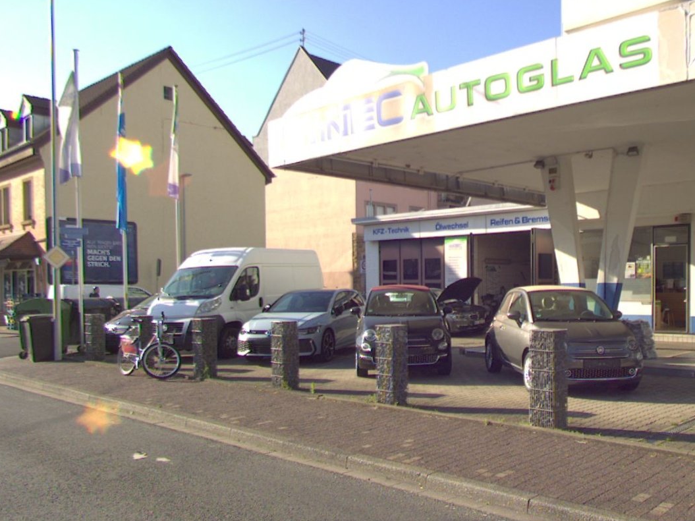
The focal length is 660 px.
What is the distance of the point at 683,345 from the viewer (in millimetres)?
14784

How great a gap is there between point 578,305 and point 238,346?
688 centimetres

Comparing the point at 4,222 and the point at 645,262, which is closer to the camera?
the point at 645,262

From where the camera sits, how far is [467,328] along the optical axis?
1956cm

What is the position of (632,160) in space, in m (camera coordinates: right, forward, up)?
(5.16, 11.43, 1.78)

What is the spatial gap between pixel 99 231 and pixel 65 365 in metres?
18.1

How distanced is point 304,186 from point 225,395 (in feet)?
121

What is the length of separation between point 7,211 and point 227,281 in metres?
22.5

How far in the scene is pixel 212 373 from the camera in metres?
11.8

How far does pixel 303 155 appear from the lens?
11.4 m

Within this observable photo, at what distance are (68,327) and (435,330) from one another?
11894 millimetres

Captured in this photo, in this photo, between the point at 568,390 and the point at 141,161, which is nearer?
the point at 568,390

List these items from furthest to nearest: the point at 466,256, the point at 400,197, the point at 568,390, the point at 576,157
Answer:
1. the point at 400,197
2. the point at 466,256
3. the point at 576,157
4. the point at 568,390

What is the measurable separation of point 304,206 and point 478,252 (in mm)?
24276

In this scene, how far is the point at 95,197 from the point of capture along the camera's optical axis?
31.8m

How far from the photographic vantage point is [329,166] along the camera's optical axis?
1297cm

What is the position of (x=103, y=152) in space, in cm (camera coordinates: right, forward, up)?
(-1096, 3218, 474)

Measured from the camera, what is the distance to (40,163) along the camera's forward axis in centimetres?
3051

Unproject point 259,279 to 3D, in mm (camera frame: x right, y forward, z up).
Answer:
(-1985, 15649, -436)

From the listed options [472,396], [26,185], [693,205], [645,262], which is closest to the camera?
[472,396]

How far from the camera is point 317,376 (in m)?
11.4

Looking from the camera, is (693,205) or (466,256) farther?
(466,256)

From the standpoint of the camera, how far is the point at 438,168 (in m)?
14.1
